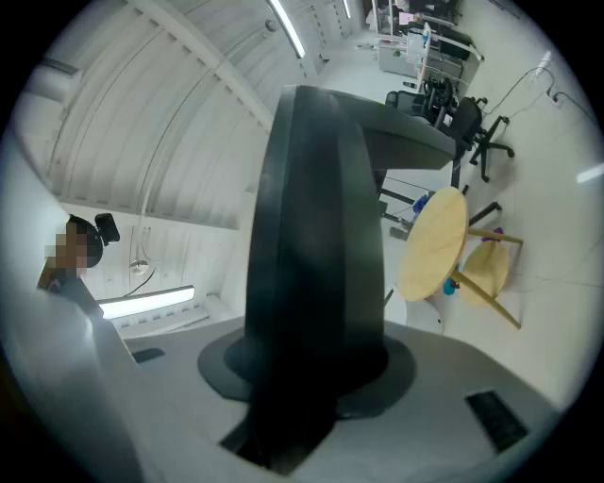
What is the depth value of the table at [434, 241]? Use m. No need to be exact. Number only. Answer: 0.5
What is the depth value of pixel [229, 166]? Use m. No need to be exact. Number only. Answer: 1.6
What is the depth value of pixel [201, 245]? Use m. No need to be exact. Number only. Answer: 1.7
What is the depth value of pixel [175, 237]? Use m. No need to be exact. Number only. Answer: 1.3
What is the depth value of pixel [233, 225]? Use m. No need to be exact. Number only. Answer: 2.1
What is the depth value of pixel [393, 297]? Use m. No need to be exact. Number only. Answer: 1.1
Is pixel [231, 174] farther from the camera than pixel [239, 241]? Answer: No.
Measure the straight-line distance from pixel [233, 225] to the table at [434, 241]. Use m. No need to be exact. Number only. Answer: 2.3
